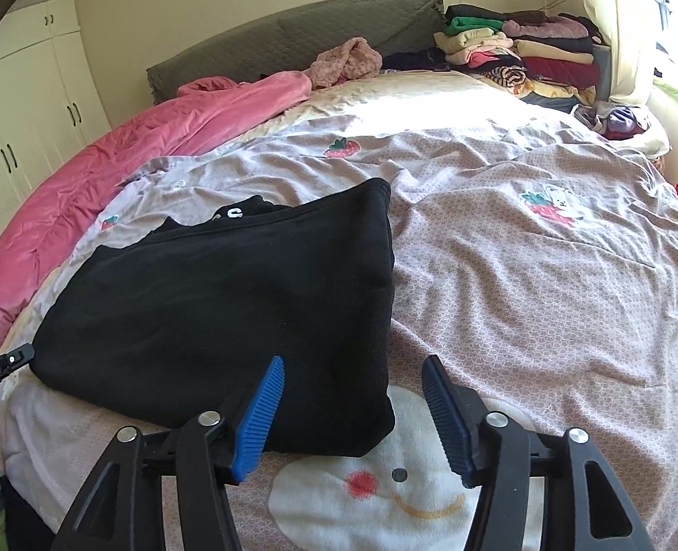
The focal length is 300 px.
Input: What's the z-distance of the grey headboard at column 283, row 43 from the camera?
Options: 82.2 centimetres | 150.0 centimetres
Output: 150.0 centimetres
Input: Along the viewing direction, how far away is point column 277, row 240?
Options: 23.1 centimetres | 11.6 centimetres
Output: 23.1 centimetres
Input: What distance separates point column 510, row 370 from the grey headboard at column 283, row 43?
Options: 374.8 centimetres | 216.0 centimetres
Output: 216.0 centimetres
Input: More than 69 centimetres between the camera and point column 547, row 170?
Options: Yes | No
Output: No
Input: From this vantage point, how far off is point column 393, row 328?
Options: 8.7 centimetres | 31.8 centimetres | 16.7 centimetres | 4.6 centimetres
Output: 16.7 centimetres
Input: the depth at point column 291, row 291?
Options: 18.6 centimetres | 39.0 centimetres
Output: 18.6 centimetres
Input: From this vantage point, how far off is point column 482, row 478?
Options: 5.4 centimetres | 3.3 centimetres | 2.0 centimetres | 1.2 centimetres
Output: 5.4 centimetres
